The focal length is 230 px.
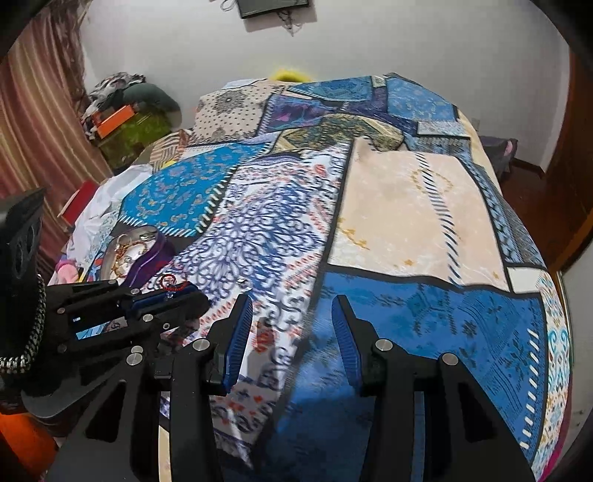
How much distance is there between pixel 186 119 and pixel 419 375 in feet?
6.357

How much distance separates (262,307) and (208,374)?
8.0cm

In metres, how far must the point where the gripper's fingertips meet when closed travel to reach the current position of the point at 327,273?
0.037

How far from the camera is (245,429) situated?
0.083 meters

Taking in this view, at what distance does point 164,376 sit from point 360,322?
8.1 cm

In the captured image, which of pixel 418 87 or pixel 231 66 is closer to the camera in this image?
pixel 418 87

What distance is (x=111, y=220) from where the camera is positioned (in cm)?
33.1

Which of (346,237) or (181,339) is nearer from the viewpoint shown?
(181,339)

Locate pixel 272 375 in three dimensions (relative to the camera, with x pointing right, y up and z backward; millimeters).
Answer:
(-9, -72, -112)

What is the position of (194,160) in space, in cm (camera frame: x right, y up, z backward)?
(-17.8, 15.9, -38.4)

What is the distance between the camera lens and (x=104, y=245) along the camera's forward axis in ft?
0.914

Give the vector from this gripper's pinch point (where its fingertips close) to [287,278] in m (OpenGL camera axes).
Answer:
(-0.002, 0.014, -0.025)

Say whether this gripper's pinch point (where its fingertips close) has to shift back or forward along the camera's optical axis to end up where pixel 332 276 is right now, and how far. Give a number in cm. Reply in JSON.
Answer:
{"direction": "forward", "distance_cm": 2.0}

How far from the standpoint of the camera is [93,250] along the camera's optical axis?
33.4 centimetres

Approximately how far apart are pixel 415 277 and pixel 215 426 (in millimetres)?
152

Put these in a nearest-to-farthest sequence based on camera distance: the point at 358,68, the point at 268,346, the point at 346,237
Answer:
the point at 268,346, the point at 346,237, the point at 358,68

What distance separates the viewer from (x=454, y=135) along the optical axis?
0.349 meters

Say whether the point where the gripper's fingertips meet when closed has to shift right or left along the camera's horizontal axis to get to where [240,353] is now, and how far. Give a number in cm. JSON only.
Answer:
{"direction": "left", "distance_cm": 2.1}

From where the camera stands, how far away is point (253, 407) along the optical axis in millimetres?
95

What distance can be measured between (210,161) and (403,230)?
1.146 feet

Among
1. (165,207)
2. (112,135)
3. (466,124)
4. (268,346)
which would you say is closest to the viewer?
(268,346)

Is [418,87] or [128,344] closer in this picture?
[128,344]

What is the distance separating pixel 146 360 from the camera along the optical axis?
64 millimetres

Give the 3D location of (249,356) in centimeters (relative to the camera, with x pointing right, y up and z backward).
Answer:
(-2.3, -6.7, -12.5)

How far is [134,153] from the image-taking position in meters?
1.236

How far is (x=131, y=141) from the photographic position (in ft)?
3.830

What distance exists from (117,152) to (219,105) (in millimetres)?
1292
